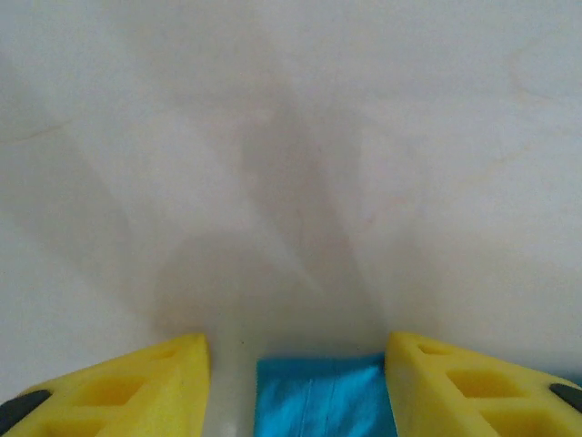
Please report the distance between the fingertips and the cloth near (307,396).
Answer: approximately 12 mm
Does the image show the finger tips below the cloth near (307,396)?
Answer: no
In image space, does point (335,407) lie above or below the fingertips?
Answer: below
